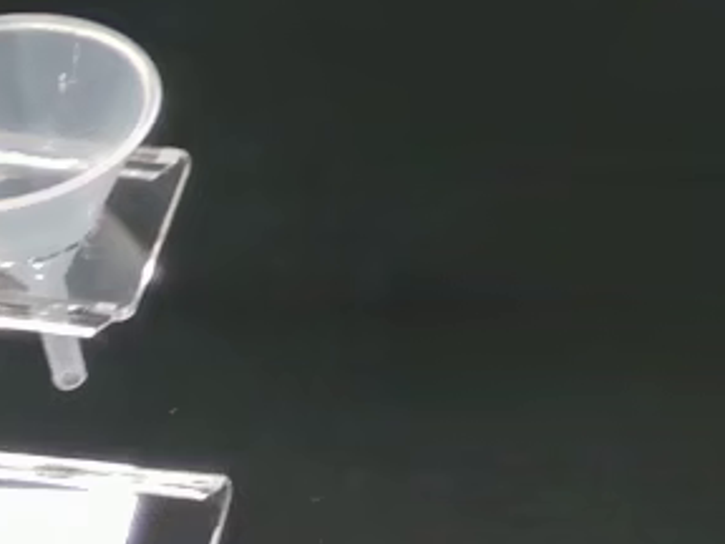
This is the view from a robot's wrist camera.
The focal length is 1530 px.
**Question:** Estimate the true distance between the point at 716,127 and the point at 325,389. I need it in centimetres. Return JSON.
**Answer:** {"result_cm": 26.9}

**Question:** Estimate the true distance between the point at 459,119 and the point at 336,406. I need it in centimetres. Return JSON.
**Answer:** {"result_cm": 20.9}

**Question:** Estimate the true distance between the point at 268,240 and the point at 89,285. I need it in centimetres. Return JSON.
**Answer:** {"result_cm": 28.7}

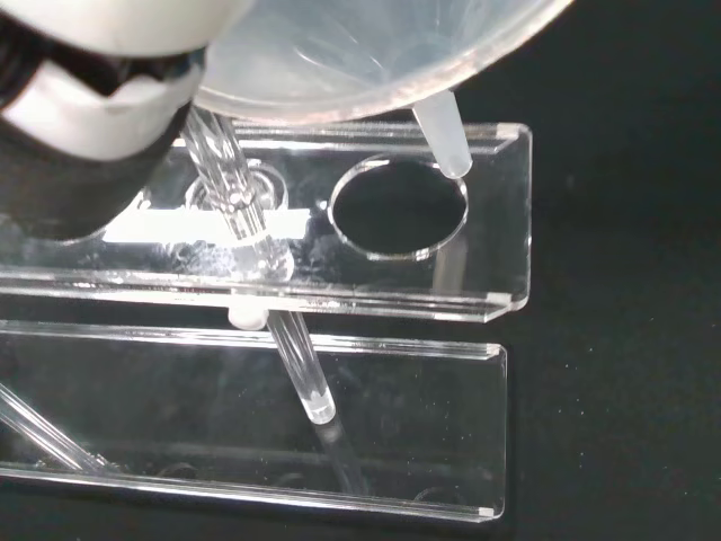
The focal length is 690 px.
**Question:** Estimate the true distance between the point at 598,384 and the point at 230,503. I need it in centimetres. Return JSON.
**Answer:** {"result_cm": 20.5}

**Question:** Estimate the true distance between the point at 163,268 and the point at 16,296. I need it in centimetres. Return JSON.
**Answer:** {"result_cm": 29.0}

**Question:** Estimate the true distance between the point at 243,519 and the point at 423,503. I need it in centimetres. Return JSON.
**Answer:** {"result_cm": 9.2}

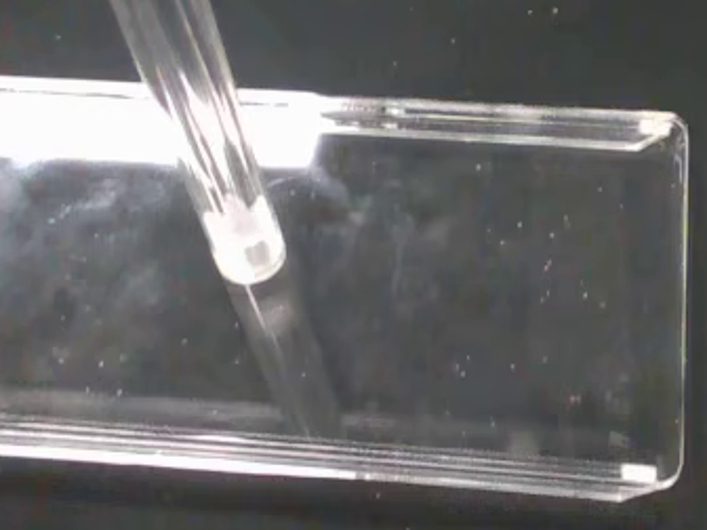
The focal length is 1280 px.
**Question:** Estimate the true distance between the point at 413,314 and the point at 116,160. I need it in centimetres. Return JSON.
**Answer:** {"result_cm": 8.7}

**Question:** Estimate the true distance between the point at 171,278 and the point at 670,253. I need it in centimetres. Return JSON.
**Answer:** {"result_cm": 11.5}

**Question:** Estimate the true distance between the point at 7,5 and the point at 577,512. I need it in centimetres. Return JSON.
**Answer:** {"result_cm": 20.8}

